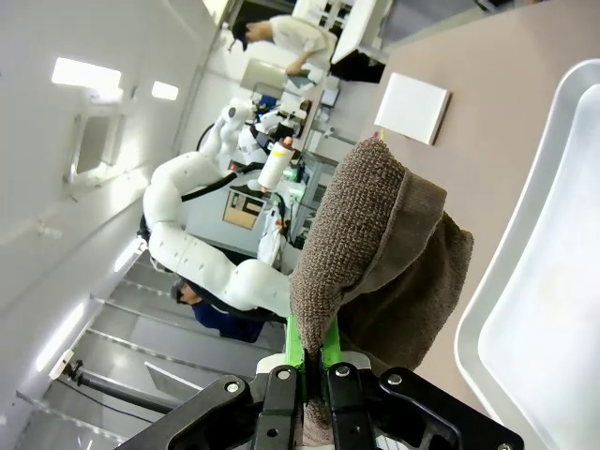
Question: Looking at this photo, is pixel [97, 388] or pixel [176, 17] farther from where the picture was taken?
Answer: Pixel [176, 17] is the more distant one.

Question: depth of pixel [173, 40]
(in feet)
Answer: The camera is 11.3 feet from pixel [173, 40].

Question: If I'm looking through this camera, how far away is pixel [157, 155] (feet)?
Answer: 14.5 feet or so.

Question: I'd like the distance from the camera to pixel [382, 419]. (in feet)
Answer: 0.3 feet.

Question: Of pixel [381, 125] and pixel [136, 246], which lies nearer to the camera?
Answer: The closer one is pixel [381, 125].

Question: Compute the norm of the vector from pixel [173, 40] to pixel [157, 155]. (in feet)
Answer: I get 5.3 feet.

